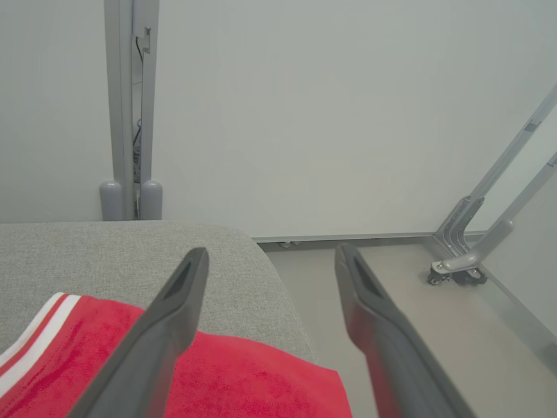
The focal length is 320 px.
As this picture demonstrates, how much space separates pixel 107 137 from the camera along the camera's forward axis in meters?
0.509

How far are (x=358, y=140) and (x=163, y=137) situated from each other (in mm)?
391

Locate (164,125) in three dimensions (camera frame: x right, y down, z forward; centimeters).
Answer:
(-19.2, -14.1, 52.1)

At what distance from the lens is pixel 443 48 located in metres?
0.566

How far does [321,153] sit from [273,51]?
244 mm

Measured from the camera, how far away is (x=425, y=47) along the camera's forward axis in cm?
55.5

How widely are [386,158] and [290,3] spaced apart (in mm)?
417

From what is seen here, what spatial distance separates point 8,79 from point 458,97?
79.5 cm

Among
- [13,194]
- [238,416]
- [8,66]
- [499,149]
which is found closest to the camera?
[238,416]

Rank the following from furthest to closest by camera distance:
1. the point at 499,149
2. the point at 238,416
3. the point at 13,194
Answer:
the point at 499,149 > the point at 13,194 > the point at 238,416

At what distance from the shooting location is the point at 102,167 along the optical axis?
544 mm

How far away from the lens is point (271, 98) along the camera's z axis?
540 millimetres

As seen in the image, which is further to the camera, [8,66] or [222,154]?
[222,154]

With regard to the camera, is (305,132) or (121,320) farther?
(305,132)

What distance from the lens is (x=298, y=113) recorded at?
22.82 inches

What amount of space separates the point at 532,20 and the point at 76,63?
0.790 metres

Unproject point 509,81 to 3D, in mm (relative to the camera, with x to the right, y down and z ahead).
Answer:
(496, -275, 674)

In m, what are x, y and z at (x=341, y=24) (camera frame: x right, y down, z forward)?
(0.098, -0.286, 0.481)

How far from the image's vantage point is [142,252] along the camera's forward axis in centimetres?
30.7

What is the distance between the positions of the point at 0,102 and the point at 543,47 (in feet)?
3.215

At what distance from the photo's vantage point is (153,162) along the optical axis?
564mm

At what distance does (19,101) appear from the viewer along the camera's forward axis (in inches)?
16.86

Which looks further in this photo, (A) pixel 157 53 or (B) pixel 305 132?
(B) pixel 305 132
